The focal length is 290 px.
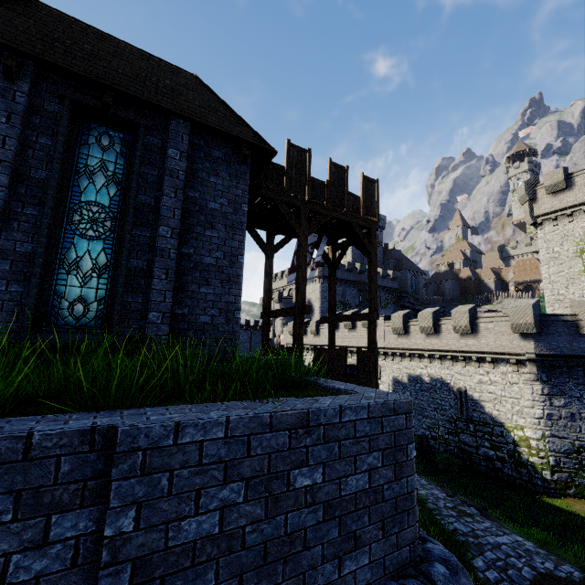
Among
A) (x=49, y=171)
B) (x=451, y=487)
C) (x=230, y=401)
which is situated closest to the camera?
(x=230, y=401)

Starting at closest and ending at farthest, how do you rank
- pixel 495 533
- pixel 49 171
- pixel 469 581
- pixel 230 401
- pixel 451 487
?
pixel 230 401, pixel 469 581, pixel 49 171, pixel 495 533, pixel 451 487

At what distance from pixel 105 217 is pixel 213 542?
6.50 meters

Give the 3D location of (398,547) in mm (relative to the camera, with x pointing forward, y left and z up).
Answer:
(3445, -1254, -3009)

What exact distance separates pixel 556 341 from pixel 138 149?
2437 centimetres

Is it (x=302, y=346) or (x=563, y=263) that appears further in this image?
(x=563, y=263)

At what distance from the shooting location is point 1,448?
195 cm

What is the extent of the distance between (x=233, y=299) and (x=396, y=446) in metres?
5.24

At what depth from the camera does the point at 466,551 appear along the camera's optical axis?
7879 millimetres

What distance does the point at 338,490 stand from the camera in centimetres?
312

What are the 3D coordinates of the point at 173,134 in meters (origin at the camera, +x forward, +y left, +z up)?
(6.99, 2.85, 3.77)

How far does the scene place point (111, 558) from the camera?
6.85ft

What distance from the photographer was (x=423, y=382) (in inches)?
1009

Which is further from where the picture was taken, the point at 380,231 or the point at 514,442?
the point at 380,231

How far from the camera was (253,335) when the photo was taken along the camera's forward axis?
59.6m

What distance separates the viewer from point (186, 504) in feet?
7.79

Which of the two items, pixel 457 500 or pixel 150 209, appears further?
pixel 457 500

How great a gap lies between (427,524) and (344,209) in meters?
11.4

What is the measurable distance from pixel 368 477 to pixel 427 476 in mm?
20533

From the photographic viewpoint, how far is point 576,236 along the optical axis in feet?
77.7

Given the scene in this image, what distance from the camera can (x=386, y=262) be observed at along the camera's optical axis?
6800 cm

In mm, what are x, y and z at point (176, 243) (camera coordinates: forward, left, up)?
(6715, 2654, 1123)

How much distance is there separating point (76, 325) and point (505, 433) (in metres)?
25.2
